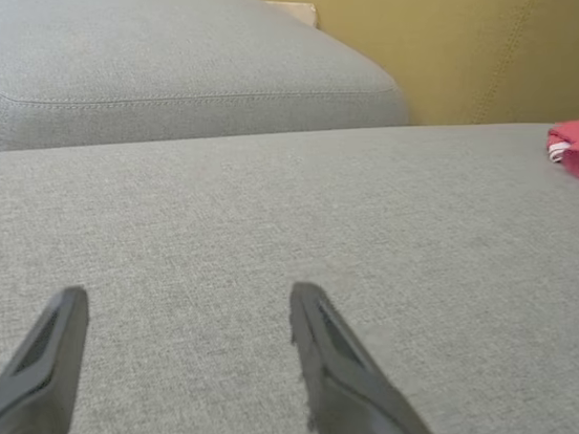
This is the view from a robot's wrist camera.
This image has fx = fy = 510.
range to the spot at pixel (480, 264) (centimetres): 26.9
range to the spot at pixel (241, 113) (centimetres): 58.8
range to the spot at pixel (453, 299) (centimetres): 24.0
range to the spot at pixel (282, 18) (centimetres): 85.0
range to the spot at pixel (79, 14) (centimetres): 65.1
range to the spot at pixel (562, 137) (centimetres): 44.4
